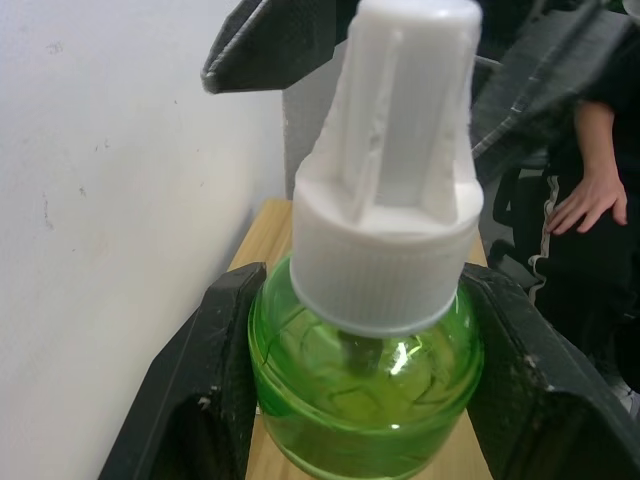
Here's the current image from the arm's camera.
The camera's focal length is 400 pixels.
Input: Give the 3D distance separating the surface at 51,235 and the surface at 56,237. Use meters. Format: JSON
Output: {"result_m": 0.004}
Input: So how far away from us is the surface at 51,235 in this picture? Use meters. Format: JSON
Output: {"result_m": 0.257}
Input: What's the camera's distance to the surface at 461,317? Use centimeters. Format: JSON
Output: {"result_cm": 6.8}
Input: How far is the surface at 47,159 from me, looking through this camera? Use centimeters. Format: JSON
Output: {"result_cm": 24.6}
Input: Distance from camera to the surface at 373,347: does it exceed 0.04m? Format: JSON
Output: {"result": true}
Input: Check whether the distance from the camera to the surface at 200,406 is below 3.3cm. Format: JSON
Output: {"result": false}
